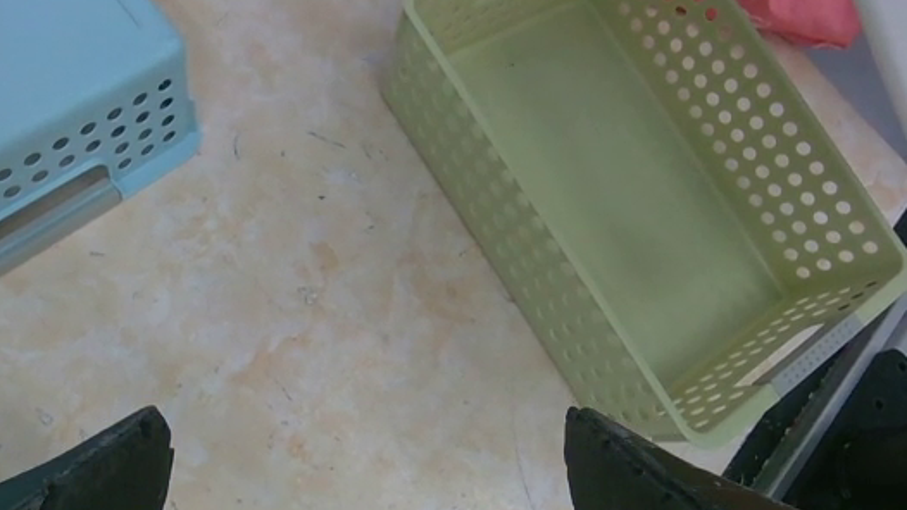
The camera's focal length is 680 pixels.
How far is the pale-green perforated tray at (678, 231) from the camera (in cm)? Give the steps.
Real size ≈ 21.7 cm
Edge pixels: (493, 263), (782, 71)
Size in pixels = √((782 − 493)² + (263 − 71)²) = 347 px
Depth = focal length × real size ÷ size in pixels = 680 × 21.7 ÷ 347 = 42.5 cm
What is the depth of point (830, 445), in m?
0.451
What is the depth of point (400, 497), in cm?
37.9
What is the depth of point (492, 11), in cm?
43.3
